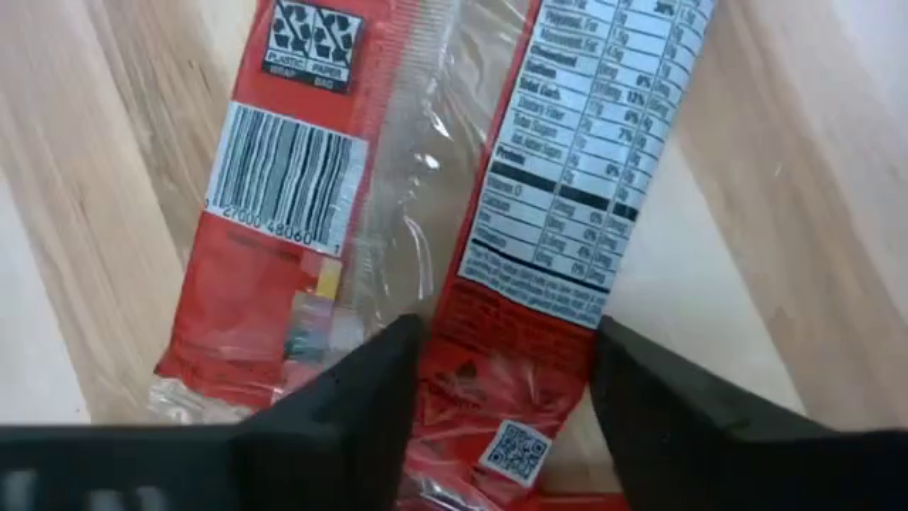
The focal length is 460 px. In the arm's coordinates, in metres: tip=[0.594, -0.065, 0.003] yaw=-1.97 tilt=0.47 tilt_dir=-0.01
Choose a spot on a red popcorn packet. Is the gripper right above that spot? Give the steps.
Red popcorn packet: at (561, 270)
Where the gripper would land: (499, 335)
Offset right in the picture ≈ 0.013 m
Offset up in the picture ≈ 0.015 m
Picture right, in the arm's axes = (cos(yaw), sin(yaw)) = (cos(-1.97), sin(-1.97)) = (-0.389, -0.921)
Picture up, in the arm's axes = (-sin(yaw), cos(yaw)) = (0.921, -0.389)
Move = offset right · picture right + offset up · picture up = 0.013 · (-0.389, -0.921) + 0.015 · (0.921, -0.389) = (0.009, -0.018) m
New position = tip + move = (0.594, -0.065) + (0.009, -0.018) = (0.603, -0.083) m
Distance to move = √(0.009² + (-0.018)²) = 0.02012 m
Lined up (within 0.02 m)? 0.02012 ≥ 0.02, so no
